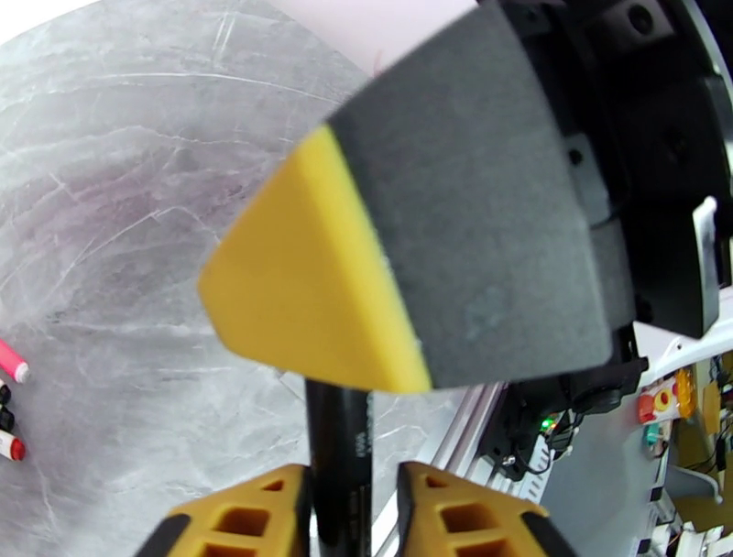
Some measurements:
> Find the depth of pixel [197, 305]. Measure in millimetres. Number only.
261
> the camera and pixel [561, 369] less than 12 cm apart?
Yep
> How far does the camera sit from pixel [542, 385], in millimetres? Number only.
341
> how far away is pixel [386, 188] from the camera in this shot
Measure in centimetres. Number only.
4
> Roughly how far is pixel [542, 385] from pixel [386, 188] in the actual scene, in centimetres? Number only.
37
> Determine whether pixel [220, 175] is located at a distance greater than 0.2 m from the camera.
Yep
